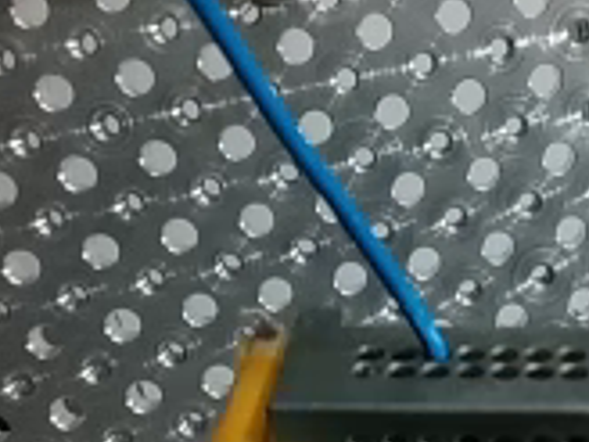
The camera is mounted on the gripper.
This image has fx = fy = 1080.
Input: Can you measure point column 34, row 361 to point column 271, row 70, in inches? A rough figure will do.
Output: The segment joining point column 34, row 361 and point column 271, row 70 has a length of 4 in.
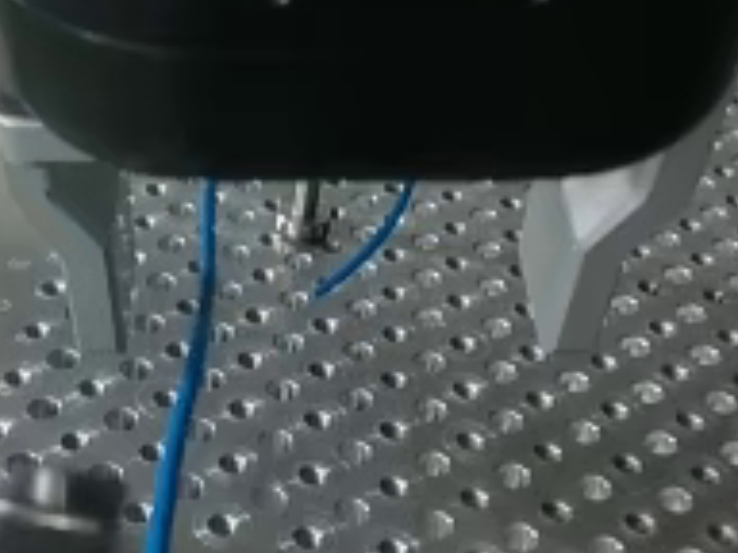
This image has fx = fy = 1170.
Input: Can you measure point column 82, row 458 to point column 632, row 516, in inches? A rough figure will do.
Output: The segment joining point column 82, row 458 and point column 632, row 516 has a length of 5 in.
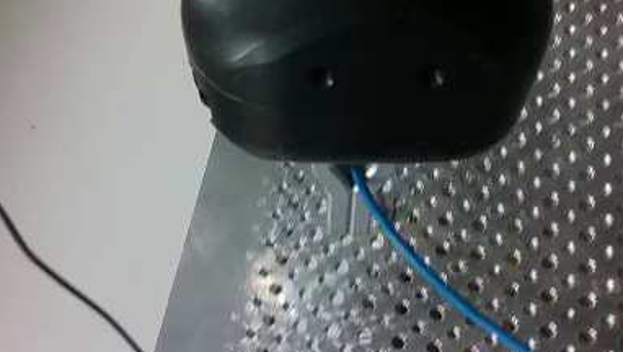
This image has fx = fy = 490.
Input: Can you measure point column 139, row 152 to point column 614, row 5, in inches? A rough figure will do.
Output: The segment joining point column 139, row 152 and point column 614, row 5 has a length of 14 in.
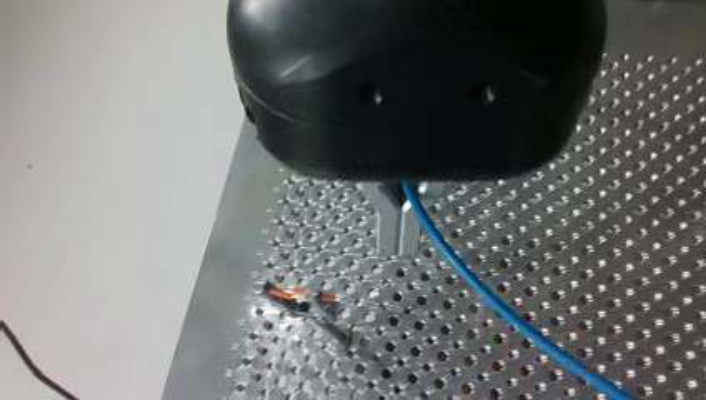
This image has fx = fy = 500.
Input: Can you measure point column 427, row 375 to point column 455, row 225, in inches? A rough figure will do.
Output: The segment joining point column 427, row 375 and point column 455, row 225 has a length of 5 in.
